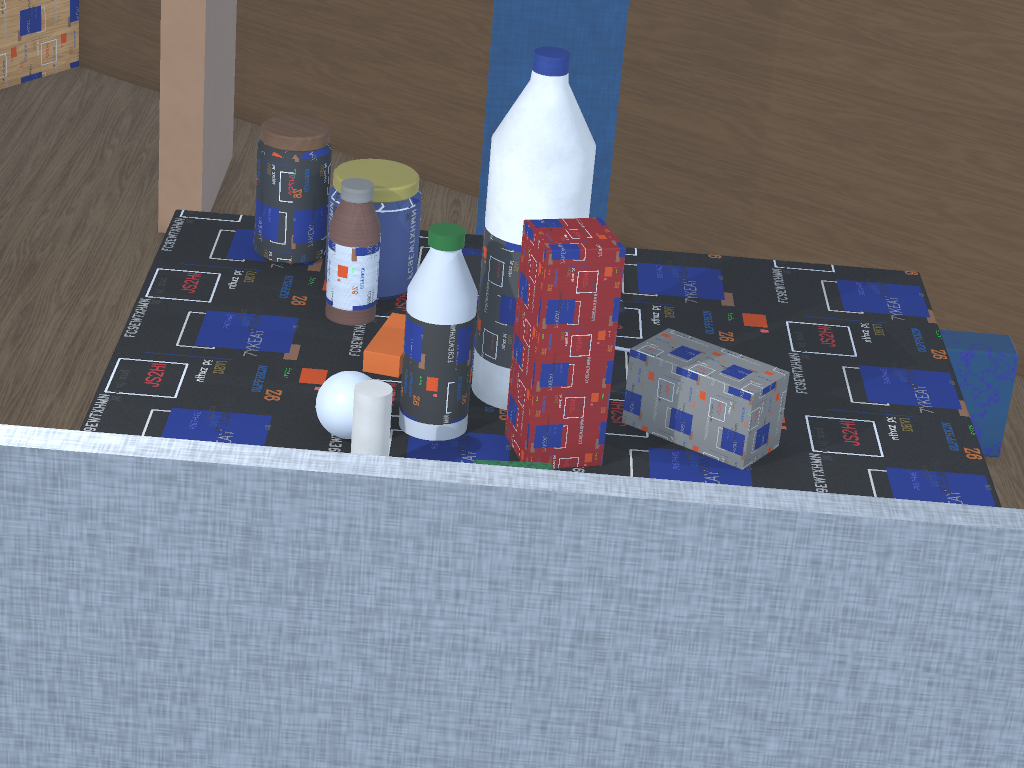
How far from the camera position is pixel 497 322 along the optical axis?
192.2cm

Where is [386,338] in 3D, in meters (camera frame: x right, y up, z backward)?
(-0.112, 0.041, -2.014)

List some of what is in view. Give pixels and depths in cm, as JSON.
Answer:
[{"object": "box", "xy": [564, 341], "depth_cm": 180.8}, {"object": "cylinder", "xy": [371, 418], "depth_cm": 177.4}]

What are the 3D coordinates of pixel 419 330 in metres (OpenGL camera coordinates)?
(-0.076, 0.044, -1.849)

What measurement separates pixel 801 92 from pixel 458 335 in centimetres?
273.3

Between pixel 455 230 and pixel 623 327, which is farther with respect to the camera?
pixel 623 327

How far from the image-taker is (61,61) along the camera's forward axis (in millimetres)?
5541

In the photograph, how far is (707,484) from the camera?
1030mm

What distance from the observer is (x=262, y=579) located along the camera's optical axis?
1.04m

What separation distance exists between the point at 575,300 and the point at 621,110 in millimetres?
2971

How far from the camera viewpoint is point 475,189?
16.427 feet

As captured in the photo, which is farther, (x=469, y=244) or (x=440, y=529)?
(x=469, y=244)

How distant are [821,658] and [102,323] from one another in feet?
11.01

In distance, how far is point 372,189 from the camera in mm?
2043

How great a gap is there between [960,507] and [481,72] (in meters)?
3.94

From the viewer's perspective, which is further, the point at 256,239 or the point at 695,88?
the point at 695,88

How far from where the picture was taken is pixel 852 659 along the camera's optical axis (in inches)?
41.23

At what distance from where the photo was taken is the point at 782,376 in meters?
1.89
